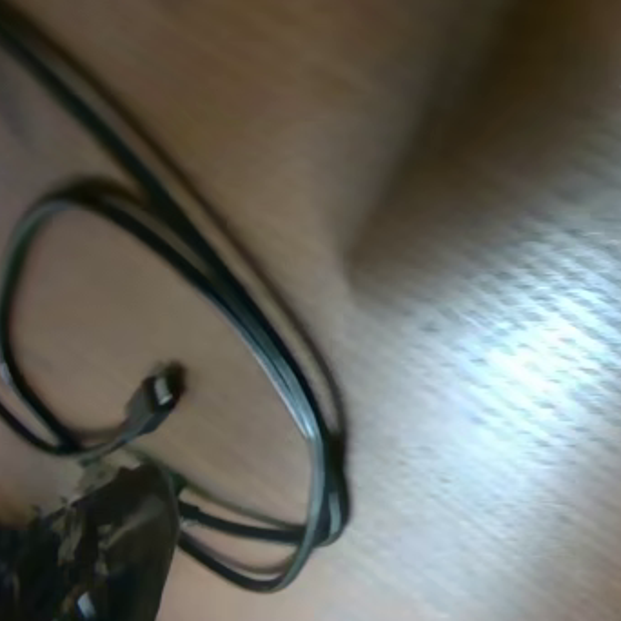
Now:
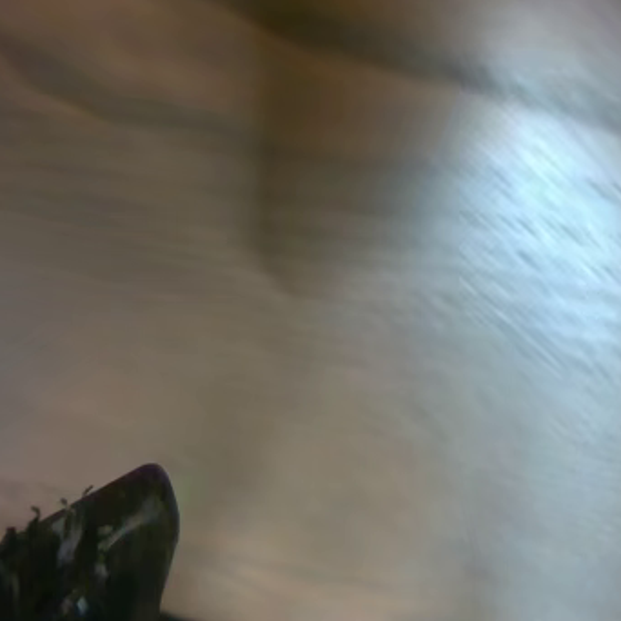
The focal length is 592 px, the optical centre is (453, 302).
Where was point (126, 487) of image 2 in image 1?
on the gripper
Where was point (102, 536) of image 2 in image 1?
on the gripper
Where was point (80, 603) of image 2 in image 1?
on the gripper
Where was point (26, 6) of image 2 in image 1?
out of view
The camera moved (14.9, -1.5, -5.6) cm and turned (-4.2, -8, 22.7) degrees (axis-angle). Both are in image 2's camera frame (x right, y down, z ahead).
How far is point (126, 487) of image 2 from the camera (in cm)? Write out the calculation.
Match in image 1: it moves with the camera, so can't triangulate
Estimated depth: about 8.2 cm
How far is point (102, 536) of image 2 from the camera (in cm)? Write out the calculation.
Match in image 1: it moves with the camera, so can't triangulate
Estimated depth: about 7.6 cm
